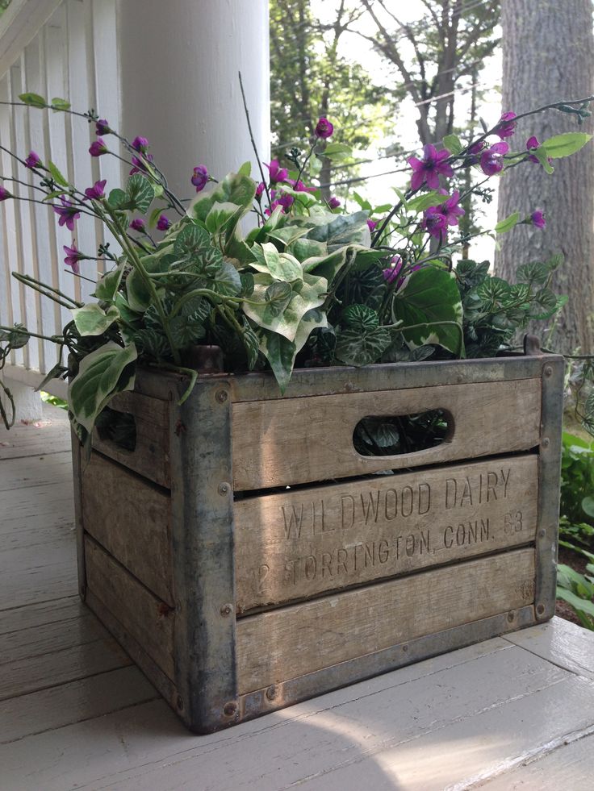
For my lab report, what is the width of the vintage milk crate at (x=317, y=529)?
1) 10.7 inches
2) 17.4 inches
1
For my lab report, what is the width of the purple flower at (x=429, y=168)?
1) 0.8 inches
2) 1.6 inches
3) 3.3 inches
4) 0.4 inches
2
So how long's the vintage milk crate at (x=317, y=529)?
1) 9.4 inches
2) 16.5 inches
3) 5.3 inches
4) 29.1 inches
2
What would the handle cutout at (x=402, y=432) measure tip to tip?
1) 9.3 inches
2) 3.8 inches
3) 6.0 inches
2
What is the direct line distance between the green leaf at (x=100, y=380) and the handle cutout at (x=402, y=432)?
1) 19.0 inches
2) 12.1 inches
2
